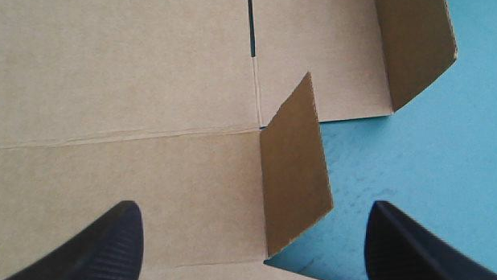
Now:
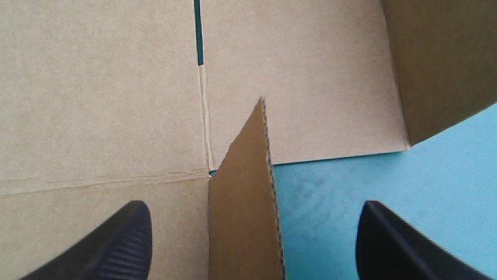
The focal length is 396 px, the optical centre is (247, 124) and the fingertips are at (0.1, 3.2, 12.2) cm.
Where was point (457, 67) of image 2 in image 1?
[419, 57]
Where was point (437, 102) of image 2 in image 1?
[409, 83]
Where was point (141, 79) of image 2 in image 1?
[212, 65]
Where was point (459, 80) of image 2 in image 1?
[420, 65]
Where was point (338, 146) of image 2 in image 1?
[346, 112]
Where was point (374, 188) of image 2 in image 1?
[369, 140]
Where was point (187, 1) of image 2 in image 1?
[244, 12]
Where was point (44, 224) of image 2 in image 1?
[150, 159]
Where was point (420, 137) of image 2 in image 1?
[399, 105]
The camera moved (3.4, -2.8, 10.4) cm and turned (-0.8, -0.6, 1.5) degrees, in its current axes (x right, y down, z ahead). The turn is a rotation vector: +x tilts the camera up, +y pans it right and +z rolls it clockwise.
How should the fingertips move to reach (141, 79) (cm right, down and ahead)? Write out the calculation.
Same point in image 1: (212, 65)
Lens distortion: small
Corrected for the turn = (212, 65) rotated by (0.8, 0.6, -1.5) degrees = (214, 60)
Disparity in x = 214 - 141 = 73 px
Pixels from centre = 214 - 247 = -33 px
Depth = (focal length * move right - pixels from centre * move ahead) / disparity = (396 * 3.4 - (-33) * 10.4) / 73 = (1346.4 - (-343.2)) / 73 = 1689.6 / 73 = 23.1 cm
Right of the camera = (x - centre x) * depth / focal length = (141 - 247) * 23.1 / 396 = -6.2 cm
Down from the camera = (y - centre y) * depth / focal length = (79 - 124) * 23.1 / 396 = -2.6 cm
From the fingertips = (right, down, depth) - fingertips = (-6.2, -2.6, 23.1) - (0.1, 3.2, 12.2) = (-6.3, -5.8, 10.9) cm
Between the fingers? no
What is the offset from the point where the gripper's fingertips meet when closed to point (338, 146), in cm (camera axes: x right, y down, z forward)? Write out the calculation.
Same point in image 1: (346, 112)
Lens distortion: small
Corrected for the turn = (346, 112) rotated by (0.8, 0.6, -1.5) degrees = (350, 104)
Disparity in y = 104 - 146 = -42 px
Pixels from centre = 104 - 124 = -20 px
Depth = (focal length * move down - pixels from centre * move ahead) / disparity = (396 * (-2.8) - (-20) * 10.4) / (-42) = (-1108.8 - (-208)) / (-42) = -900.8 / (-42) = 21.4 cm
Right of the camera = (x - centre x) * depth / focal length = (338 - 247) * 21.4 / 396 = 4.9 cm
Down from the camera = (y - centre y) * depth / focal length = (146 - 124) * 21.4 / 396 = 1.2 cm
From the fingertips = (right, down, depth) - fingertips = (4.9, 1.2, 21.4) - (0.1, 3.2, 12.2) = (4.8, -2.0, 9.2) cm
Between the fingers? no
